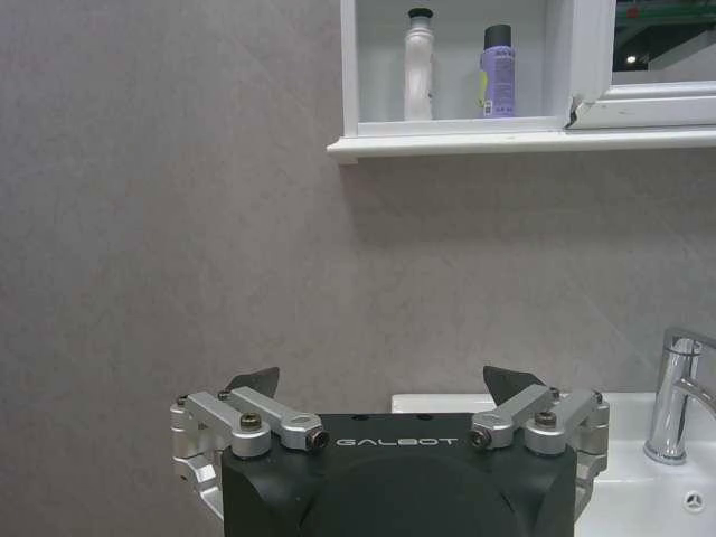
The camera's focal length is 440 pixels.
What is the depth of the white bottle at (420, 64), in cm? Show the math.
Physical size: about 3.5 cm
Edges: (406, 64), (432, 64)
Size in the image = 432 - 406 = 26 px
Depth = focal length * physical size / size in the image = 440 * 3.5 / 26 = 59.2 cm
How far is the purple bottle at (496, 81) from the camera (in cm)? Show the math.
Physical size: about 11.8 cm
Edges: (496, 25), (496, 116)
Size in the image = 116 - 25 = 91 px
Depth = focal length * physical size / size in the image = 440 * 11.8 / 91 = 57.1 cm
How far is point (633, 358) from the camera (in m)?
0.684
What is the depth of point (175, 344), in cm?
72.9
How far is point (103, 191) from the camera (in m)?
0.697
